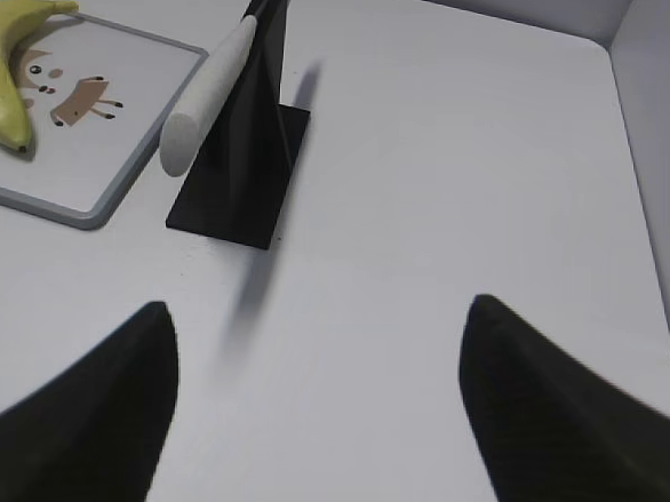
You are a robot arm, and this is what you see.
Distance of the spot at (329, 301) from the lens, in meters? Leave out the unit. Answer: 0.403
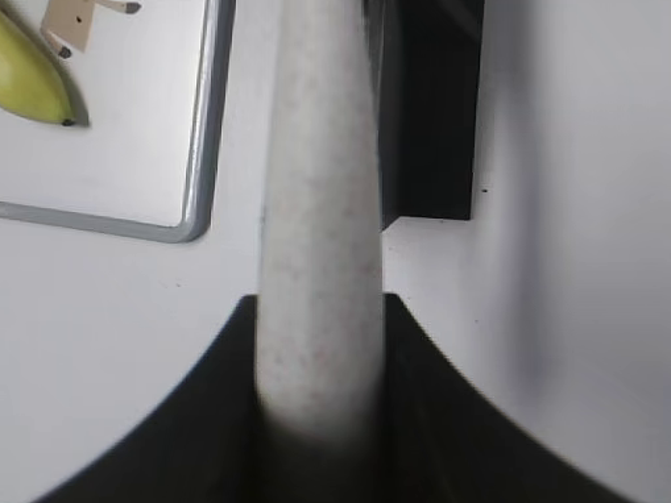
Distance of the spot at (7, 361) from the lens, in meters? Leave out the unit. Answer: 0.326
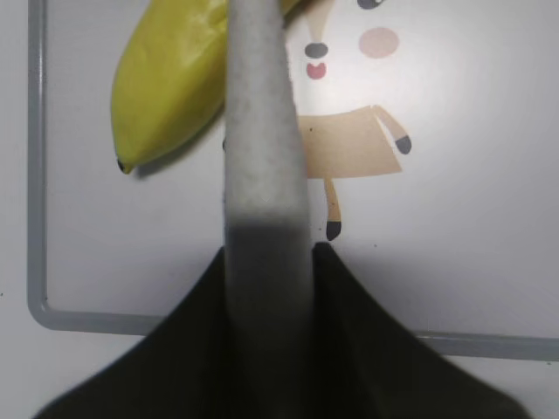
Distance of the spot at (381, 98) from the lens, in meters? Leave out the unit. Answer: 0.143
